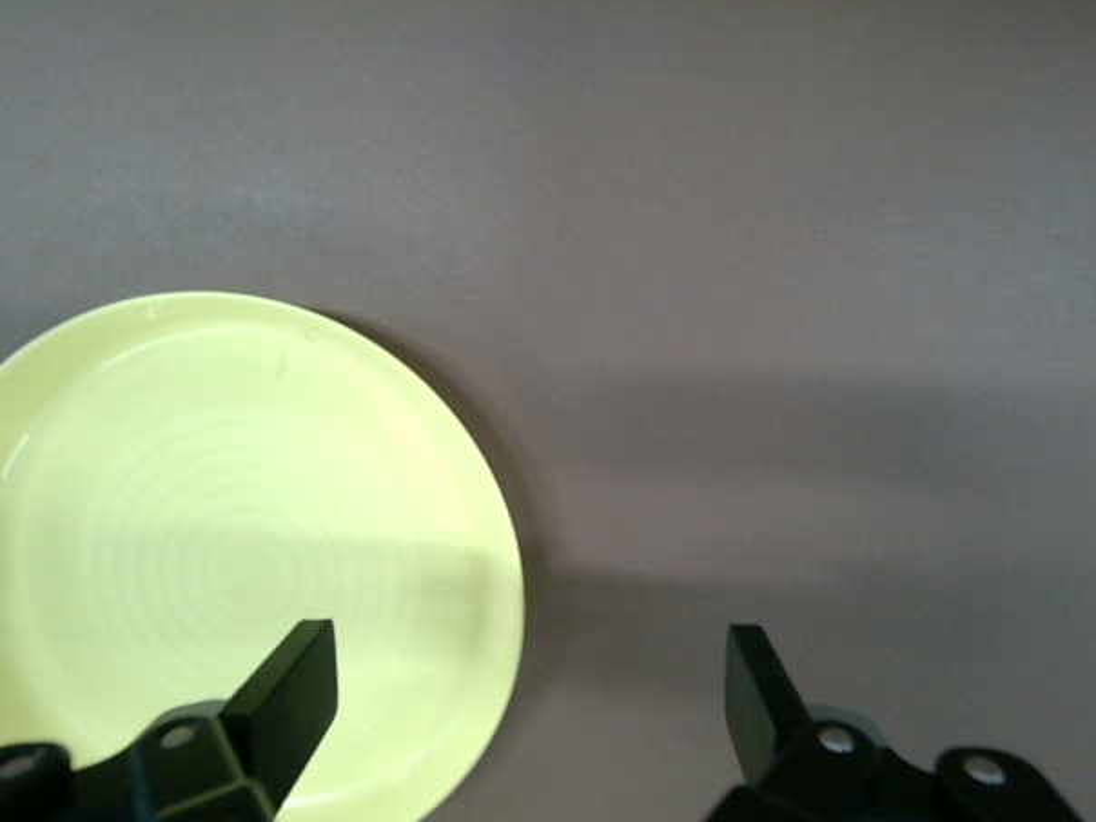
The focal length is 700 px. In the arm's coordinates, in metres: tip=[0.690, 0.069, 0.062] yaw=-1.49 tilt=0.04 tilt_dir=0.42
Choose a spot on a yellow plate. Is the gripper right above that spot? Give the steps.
Yellow plate: pixel (227, 469)
Going straight down, the gripper lands at: (552, 561)
Gap right in the picture: about -0.101 m
Gap up in the picture: about 0.031 m
Picture right, in the arm's axes = (cos(yaw), sin(yaw)) = (cos(-1.49), sin(-1.49)) = (0.081, -0.997)
Picture up, in the arm's axes = (-sin(yaw), cos(yaw)) = (0.997, 0.081)
Move = gap right * picture right + gap up * picture up = -0.101 * (0.081, -0.997) + 0.031 * (0.997, 0.081) = (0.023, 0.103) m
New position = tip + move = (0.690, 0.069) + (0.023, 0.103) = (0.713, 0.172) m
Distance to move = sqrt(0.023^2 + 0.103^2) = 0.106 m
Lined up (within 0.02 m)? 0.106 >= 0.02, so no
